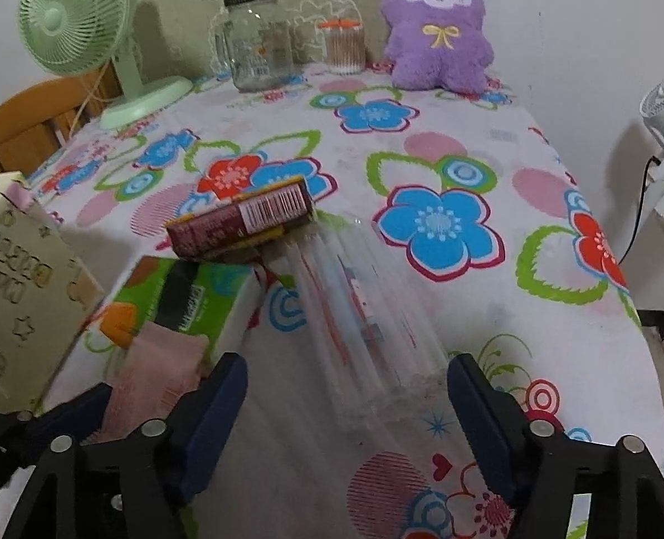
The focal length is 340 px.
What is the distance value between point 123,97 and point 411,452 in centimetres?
66.0

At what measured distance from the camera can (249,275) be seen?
0.16m

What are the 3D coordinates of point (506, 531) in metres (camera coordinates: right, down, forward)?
(0.064, 0.099, 0.088)

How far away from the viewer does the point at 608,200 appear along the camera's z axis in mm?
551

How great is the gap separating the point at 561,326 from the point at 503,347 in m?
0.04

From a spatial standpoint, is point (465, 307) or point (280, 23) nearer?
point (465, 307)

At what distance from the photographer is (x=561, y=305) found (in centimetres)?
15.1

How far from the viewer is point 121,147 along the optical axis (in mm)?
356

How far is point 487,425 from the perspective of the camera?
7.4cm

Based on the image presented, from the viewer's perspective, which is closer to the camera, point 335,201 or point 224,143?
point 335,201

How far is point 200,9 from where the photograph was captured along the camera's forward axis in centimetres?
43.4

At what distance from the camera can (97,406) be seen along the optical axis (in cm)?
11.4

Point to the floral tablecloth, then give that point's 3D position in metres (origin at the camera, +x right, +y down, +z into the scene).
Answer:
(460,156), at (0.104, -0.092, 0.254)

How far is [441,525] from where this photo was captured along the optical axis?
3.74 inches

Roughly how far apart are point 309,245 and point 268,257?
0.082 feet

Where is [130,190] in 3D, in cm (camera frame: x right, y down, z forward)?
(-18.8, -7.3, 27.3)

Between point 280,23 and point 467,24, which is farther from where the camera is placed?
point 280,23

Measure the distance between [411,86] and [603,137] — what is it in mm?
430

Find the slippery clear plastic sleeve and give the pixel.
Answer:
(366, 329)
